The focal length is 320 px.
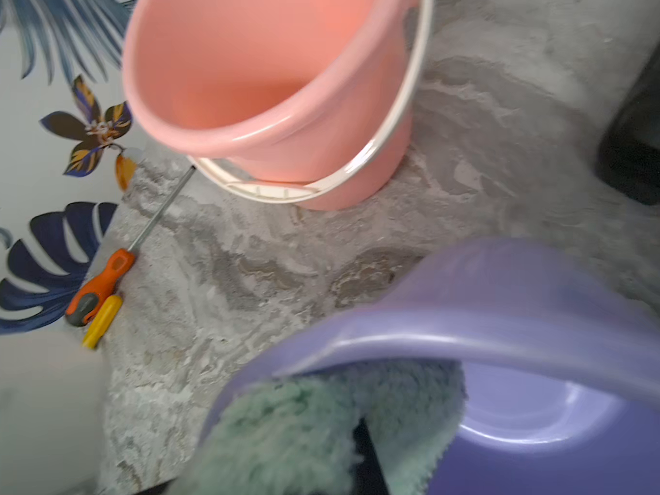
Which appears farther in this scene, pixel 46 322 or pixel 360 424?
pixel 46 322

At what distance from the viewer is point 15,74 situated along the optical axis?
0.413 meters

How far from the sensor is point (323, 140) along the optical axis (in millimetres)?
210

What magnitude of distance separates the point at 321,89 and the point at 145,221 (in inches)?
15.18

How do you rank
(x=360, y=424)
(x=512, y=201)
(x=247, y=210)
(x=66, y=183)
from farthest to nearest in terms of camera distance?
1. (x=66, y=183)
2. (x=247, y=210)
3. (x=512, y=201)
4. (x=360, y=424)

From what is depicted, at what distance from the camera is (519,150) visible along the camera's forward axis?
298mm

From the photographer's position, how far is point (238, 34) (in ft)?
0.980

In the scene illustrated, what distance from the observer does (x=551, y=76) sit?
305mm

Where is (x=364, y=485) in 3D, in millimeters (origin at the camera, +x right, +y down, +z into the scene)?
(7, 43, 63)

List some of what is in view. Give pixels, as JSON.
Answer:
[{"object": "cloth", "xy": [290, 421]}]

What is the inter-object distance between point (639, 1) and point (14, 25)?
0.685 meters

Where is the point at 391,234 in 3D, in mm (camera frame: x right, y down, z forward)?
(62, -12, 323)

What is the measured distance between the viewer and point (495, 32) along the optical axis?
0.340 meters

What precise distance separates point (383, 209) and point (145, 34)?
240 millimetres

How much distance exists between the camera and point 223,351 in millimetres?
357

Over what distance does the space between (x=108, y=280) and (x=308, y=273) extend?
0.902 ft

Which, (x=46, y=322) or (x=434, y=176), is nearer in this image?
(x=434, y=176)

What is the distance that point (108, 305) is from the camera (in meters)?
0.421
